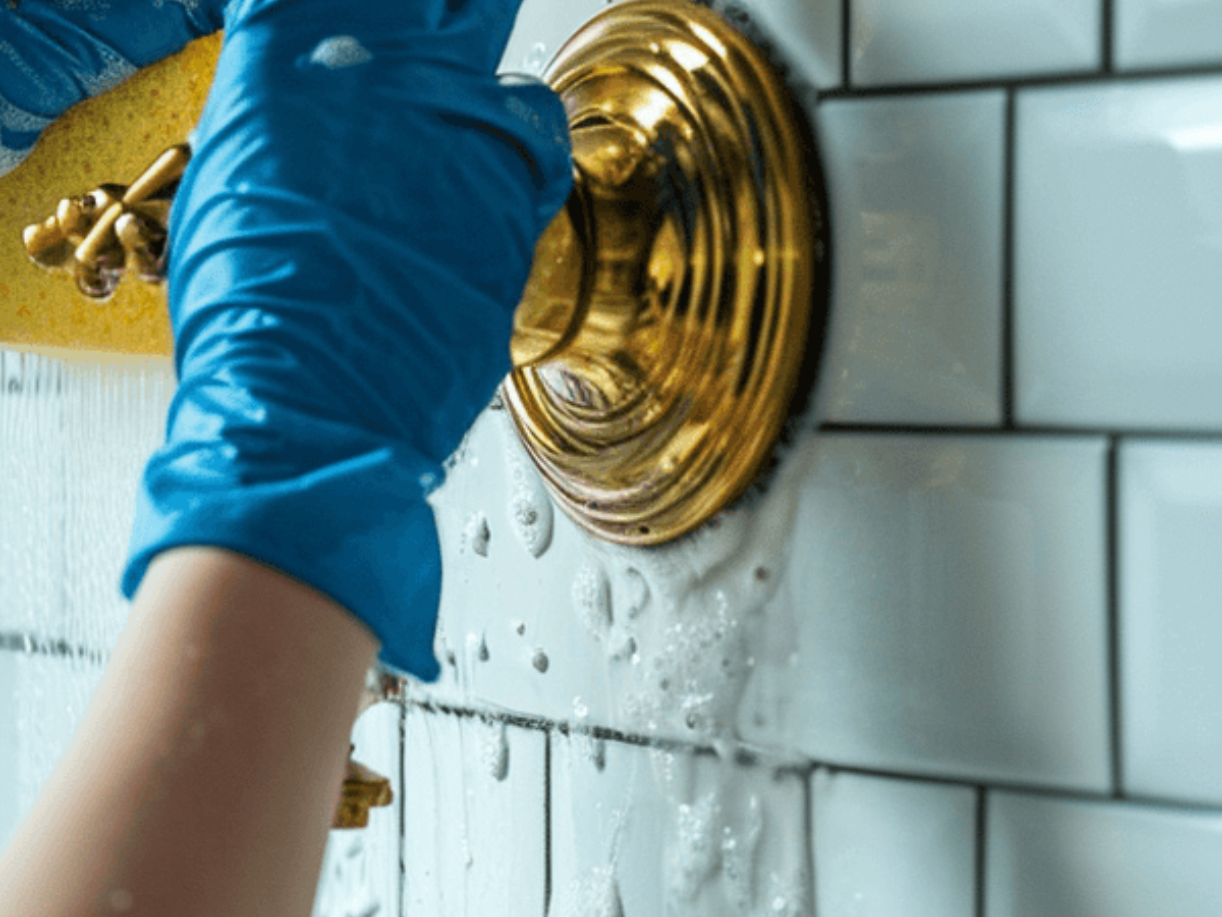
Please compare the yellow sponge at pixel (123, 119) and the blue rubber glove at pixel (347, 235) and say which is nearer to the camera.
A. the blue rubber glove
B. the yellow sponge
A

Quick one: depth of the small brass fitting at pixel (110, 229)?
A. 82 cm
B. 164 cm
A

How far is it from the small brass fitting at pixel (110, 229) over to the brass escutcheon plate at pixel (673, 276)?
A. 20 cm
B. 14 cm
B

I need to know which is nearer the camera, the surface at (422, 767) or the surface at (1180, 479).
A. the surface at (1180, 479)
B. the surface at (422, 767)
A

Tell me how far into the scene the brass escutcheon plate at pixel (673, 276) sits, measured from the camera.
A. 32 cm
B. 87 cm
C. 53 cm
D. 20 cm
B

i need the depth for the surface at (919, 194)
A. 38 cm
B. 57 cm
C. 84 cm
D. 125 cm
C

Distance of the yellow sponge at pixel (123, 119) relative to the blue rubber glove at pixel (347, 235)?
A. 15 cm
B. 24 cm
A

